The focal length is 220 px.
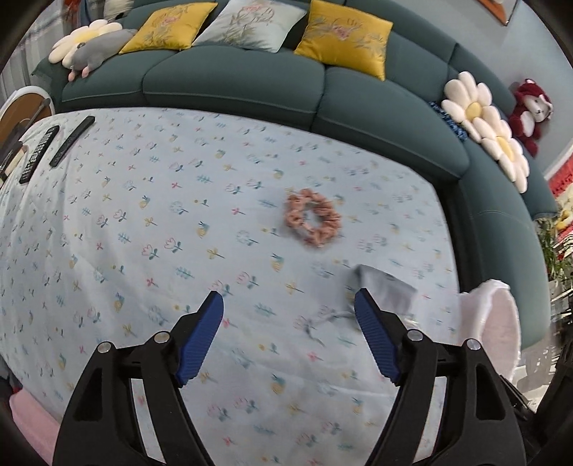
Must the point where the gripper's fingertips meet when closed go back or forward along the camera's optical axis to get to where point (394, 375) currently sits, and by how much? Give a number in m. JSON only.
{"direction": "back", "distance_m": 0.069}

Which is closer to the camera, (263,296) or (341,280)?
(263,296)

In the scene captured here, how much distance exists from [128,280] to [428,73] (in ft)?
4.92

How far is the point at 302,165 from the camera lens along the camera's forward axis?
0.34 meters

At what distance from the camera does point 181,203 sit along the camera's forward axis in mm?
264

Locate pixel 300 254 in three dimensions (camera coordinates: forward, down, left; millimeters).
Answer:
(265, 26, -16)

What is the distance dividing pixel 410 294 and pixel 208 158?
34.2 centimetres

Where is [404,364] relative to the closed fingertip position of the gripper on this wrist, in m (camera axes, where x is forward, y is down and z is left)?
(-0.069, 0.013, -0.043)

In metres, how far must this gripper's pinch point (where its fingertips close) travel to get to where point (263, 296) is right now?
0.11

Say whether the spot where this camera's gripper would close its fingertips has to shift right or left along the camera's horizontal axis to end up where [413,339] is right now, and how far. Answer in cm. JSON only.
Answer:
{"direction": "right", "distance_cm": 4.9}

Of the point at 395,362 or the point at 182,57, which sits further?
the point at 182,57

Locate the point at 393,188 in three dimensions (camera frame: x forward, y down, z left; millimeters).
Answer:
(362, -80, -193)

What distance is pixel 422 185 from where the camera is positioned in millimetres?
393

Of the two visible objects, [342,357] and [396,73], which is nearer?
[342,357]

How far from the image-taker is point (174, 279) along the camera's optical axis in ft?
0.71

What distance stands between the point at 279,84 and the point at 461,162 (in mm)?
797

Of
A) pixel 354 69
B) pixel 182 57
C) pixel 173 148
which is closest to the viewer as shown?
pixel 173 148

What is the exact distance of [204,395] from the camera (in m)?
0.17

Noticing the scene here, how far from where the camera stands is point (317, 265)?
261 mm

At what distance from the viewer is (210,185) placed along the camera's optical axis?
0.938ft

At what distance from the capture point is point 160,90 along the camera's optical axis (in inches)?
23.76

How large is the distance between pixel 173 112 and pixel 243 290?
0.37m

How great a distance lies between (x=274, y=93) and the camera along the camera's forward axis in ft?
2.07

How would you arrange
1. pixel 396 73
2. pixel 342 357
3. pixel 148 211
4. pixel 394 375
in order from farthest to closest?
pixel 396 73 > pixel 148 211 > pixel 342 357 > pixel 394 375

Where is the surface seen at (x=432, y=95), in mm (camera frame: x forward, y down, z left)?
(876, -786, -830)

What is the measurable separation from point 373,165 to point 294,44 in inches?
34.87

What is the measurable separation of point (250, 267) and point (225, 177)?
0.14m
